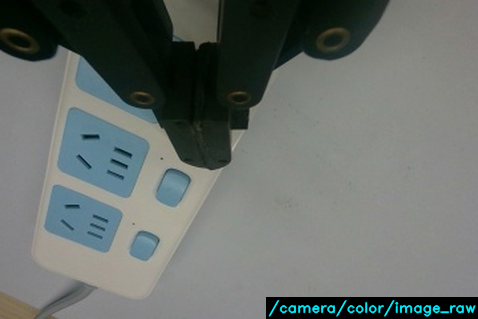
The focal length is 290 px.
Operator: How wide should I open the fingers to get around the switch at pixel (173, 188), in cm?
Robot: 1.2 centimetres, roughly.
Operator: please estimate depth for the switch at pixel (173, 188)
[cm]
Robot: About 12.5 centimetres.
